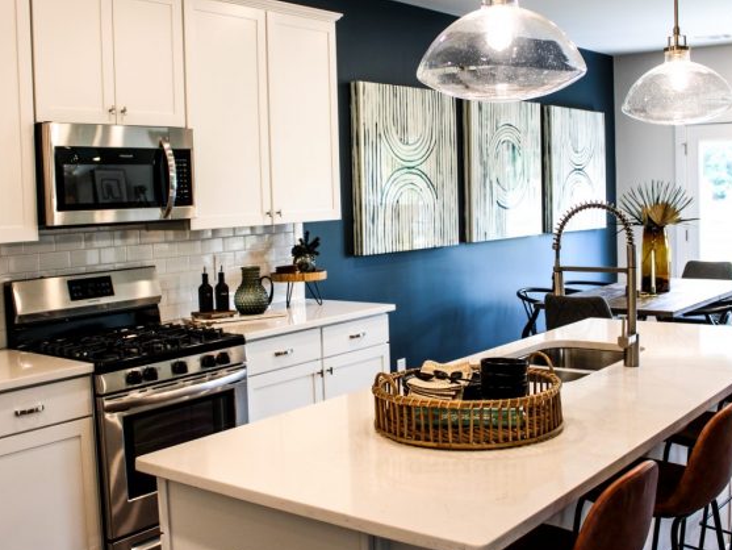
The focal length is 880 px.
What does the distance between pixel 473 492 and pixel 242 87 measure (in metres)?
2.78

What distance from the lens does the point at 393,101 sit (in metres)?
5.40

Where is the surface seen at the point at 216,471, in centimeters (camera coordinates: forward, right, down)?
(195, -33, 43)

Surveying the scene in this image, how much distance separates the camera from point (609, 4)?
5.78 meters

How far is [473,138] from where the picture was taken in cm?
614

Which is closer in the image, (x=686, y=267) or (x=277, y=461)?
(x=277, y=461)

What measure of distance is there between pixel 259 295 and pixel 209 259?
37 centimetres

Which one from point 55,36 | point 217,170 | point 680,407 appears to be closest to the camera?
point 680,407

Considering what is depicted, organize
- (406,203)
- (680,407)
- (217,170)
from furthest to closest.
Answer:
(406,203) → (217,170) → (680,407)

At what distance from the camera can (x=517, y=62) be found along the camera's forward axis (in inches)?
92.0

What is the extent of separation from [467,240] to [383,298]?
0.99 meters

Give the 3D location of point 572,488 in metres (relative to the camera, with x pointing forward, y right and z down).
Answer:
(1.76, 0.41, 0.42)

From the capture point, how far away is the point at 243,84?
4.09 meters

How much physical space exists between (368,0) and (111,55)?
2242 mm

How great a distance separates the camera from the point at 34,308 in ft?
11.9

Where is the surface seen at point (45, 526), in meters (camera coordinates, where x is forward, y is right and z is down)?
(3.10, -1.12, 0.88)

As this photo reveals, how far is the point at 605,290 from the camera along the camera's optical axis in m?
5.46

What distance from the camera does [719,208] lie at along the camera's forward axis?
25.5 feet

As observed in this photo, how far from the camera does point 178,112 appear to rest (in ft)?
12.5

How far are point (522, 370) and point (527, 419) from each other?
17 centimetres

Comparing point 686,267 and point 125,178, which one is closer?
point 125,178

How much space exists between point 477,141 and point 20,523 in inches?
163

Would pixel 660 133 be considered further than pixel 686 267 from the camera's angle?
Yes
